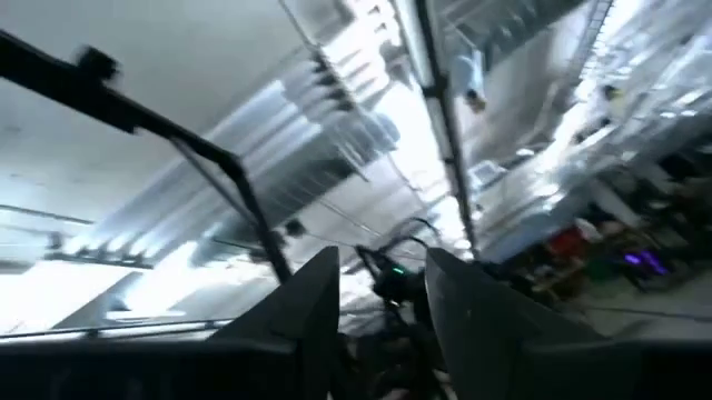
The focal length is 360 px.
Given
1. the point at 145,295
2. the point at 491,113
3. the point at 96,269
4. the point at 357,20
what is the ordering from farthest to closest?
1. the point at 491,113
2. the point at 145,295
3. the point at 96,269
4. the point at 357,20

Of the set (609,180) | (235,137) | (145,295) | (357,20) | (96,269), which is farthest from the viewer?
(609,180)

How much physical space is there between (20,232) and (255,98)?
4.870 ft

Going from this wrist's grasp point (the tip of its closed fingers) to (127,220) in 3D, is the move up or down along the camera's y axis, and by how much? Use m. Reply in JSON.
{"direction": "down", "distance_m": 0.118}

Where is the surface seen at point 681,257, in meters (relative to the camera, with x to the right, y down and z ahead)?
(3.321, 0.599, 3.654)

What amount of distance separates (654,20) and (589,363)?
4.418m

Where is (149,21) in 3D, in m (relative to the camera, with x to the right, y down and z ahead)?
(-0.825, -0.709, 1.435)

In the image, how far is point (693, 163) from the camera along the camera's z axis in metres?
4.052

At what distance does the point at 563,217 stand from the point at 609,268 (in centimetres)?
85.2

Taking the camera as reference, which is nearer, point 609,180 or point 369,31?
point 369,31

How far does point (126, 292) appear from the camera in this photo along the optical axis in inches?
107.07

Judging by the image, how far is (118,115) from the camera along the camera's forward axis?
1.934 feet

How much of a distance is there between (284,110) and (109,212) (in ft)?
3.985

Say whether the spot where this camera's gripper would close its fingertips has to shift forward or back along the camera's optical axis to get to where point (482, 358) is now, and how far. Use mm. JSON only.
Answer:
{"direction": "back", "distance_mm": 37}

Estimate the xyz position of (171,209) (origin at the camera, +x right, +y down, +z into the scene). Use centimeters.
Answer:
(-119.4, 7.0, 234.0)

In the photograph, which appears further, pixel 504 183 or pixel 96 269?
pixel 504 183

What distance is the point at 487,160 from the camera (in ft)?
13.772

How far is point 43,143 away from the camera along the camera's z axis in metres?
1.656

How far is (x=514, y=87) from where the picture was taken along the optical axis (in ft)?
10.819

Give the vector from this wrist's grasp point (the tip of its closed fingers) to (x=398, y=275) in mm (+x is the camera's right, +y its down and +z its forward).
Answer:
(63, 112, 510)

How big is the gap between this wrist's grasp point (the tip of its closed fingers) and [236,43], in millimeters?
1807

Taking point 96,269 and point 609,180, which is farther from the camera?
point 609,180

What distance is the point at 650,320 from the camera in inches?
122.18

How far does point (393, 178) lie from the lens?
3417mm

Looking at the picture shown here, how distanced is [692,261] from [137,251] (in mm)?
4987

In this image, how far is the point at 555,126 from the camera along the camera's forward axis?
406.5 cm

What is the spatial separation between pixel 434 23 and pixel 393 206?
226.7 centimetres
